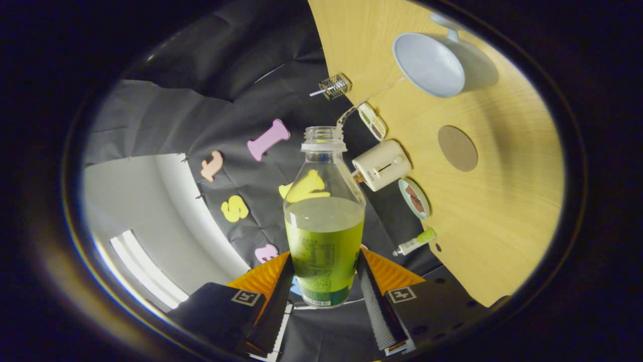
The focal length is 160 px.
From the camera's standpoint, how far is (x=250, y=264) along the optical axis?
1021mm

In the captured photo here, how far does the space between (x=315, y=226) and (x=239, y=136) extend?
989mm

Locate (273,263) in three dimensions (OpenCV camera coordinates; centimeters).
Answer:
(-3.8, 7.3, 10.7)

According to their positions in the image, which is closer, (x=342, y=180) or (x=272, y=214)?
(x=342, y=180)

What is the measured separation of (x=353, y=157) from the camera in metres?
0.787

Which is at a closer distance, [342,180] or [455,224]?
[342,180]

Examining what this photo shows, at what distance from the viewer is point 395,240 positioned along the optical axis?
2.588ft

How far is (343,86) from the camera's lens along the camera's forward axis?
1.843 feet

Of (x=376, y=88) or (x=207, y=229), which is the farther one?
(x=207, y=229)

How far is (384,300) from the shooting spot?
0.191 ft

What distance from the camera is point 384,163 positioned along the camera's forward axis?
0.524 metres

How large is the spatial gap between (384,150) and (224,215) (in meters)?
1.099

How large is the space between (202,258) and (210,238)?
36.7cm

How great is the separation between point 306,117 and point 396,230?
859 mm

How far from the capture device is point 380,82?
38.7 cm

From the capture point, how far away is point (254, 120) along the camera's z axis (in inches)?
33.54

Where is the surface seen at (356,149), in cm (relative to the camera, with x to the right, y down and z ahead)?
(17.3, -18.1, 78.1)
